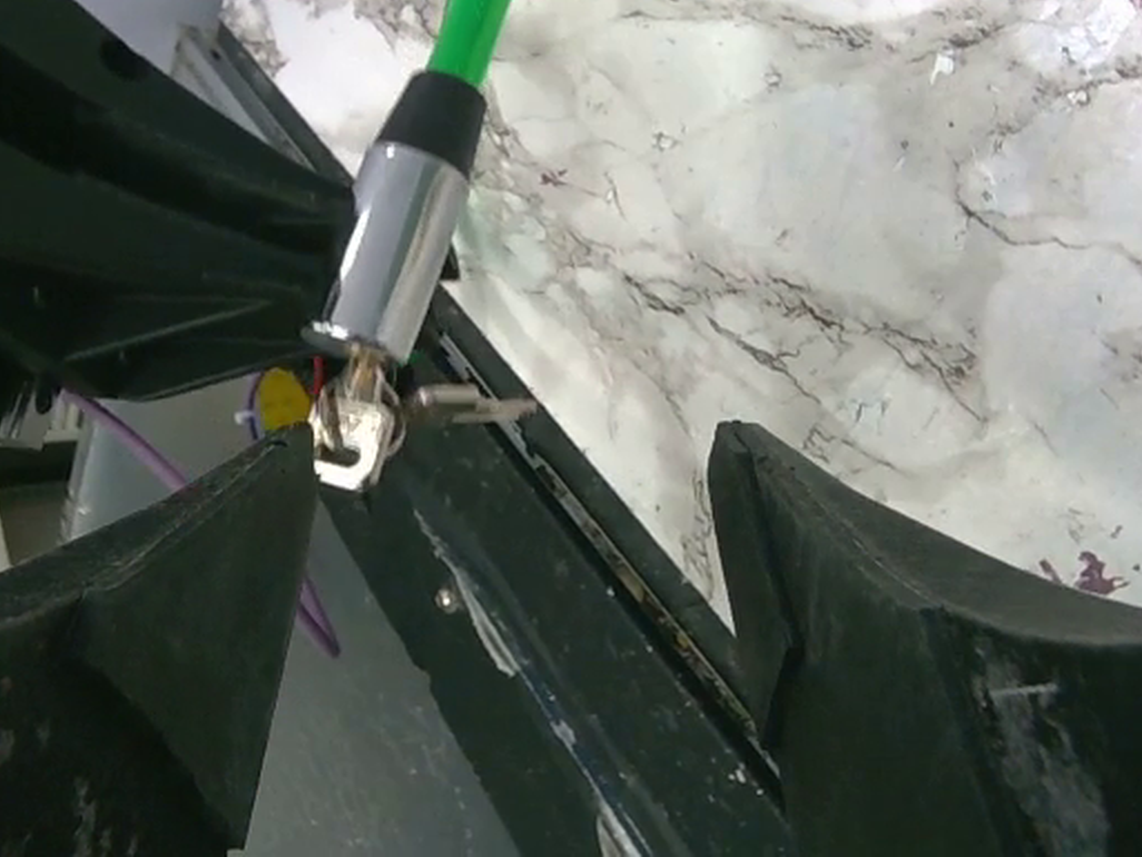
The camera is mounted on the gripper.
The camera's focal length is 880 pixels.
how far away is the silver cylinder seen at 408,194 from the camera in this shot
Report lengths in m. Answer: roughly 0.164 m
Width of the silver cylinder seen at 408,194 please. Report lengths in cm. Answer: roughly 1.7 cm
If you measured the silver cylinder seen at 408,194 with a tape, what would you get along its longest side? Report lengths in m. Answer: roughly 0.039 m
